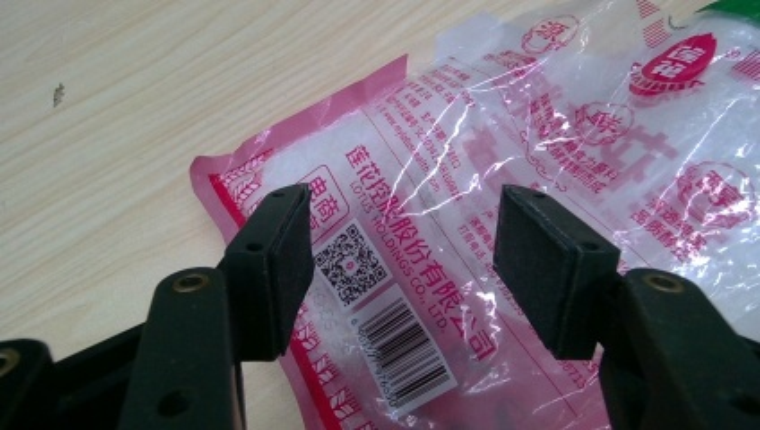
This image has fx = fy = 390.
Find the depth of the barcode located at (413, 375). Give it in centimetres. I'd say 12.1 centimetres.
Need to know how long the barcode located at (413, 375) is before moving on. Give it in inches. Somewhere around 1.3 inches.
